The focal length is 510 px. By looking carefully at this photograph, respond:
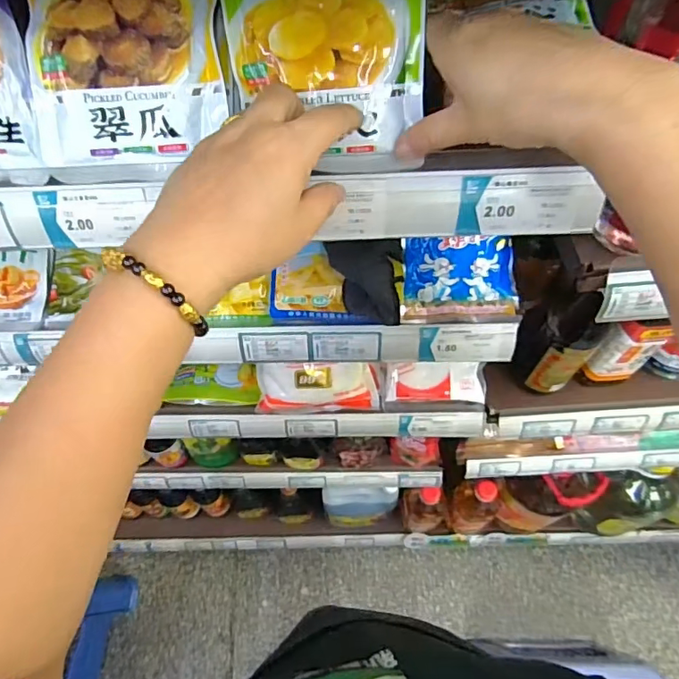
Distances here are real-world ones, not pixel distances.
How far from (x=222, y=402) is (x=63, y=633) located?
0.423 metres

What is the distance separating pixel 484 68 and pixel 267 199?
11.7 centimetres

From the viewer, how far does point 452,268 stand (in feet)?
1.440

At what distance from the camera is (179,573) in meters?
1.242

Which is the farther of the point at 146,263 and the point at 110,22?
the point at 110,22

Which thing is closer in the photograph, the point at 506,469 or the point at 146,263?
the point at 146,263

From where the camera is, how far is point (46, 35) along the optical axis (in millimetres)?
259

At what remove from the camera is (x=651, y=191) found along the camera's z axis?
216 mm

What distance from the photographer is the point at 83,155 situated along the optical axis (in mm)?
283

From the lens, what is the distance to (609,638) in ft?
3.987

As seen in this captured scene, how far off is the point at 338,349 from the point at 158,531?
0.885m

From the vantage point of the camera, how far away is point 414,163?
0.299 meters

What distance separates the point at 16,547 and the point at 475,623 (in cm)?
124.3

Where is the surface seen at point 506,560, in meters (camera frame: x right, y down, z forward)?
(0.388, 0.519, 1.274)

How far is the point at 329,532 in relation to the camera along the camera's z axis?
1.158 metres

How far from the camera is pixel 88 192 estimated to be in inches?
11.80

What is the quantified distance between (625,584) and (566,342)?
3.299 ft

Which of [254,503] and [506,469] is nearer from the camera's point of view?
[506,469]

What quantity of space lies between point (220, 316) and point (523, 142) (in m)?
0.290

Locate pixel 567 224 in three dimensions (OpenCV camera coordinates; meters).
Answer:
(0.137, -0.070, 0.318)

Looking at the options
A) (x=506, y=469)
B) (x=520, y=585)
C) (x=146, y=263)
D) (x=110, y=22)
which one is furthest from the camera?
(x=520, y=585)

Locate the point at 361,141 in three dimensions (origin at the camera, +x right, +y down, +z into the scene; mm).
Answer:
(12, -115, 295)

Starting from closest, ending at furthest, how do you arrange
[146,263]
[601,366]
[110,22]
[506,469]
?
[146,263], [110,22], [601,366], [506,469]
